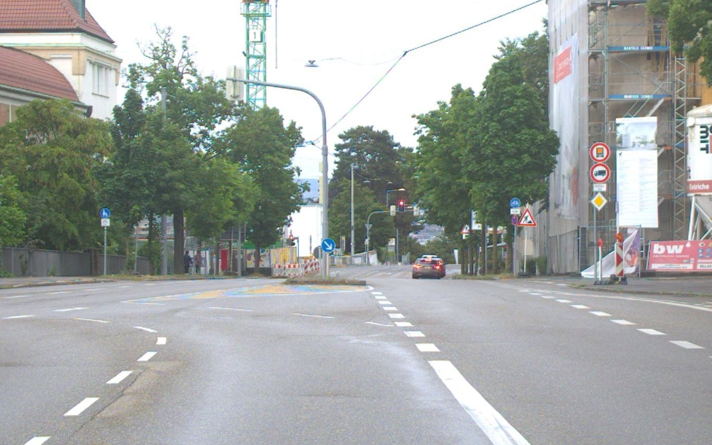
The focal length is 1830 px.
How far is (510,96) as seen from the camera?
7737 cm

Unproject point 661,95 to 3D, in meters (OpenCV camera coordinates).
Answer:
(12.55, -5.20, 75.33)

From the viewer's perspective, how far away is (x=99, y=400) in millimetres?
15871

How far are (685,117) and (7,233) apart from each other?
28752 millimetres

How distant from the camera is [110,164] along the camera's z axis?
77.8 metres

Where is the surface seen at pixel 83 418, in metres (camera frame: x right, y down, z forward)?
(-2.18, 1.55, 14.57)

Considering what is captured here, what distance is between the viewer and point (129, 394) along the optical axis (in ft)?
54.3

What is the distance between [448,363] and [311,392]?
4.03 m

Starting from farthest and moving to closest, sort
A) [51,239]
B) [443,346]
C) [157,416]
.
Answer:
[51,239]
[443,346]
[157,416]

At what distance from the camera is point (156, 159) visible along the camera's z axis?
77.8 meters

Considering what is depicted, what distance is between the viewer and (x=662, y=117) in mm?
71829

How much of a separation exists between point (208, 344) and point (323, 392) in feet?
22.8

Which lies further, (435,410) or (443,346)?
(443,346)

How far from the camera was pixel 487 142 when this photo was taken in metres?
77.5

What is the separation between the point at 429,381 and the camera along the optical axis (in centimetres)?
1795

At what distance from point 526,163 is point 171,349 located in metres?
54.3

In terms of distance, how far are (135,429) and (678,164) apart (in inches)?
2551

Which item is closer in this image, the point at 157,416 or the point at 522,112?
the point at 157,416

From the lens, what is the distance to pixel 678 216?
76.5m

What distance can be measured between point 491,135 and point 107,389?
61.2m

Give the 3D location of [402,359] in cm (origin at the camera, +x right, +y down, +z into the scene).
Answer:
(53, 156, 2099)

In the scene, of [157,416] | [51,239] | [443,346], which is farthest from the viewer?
[51,239]
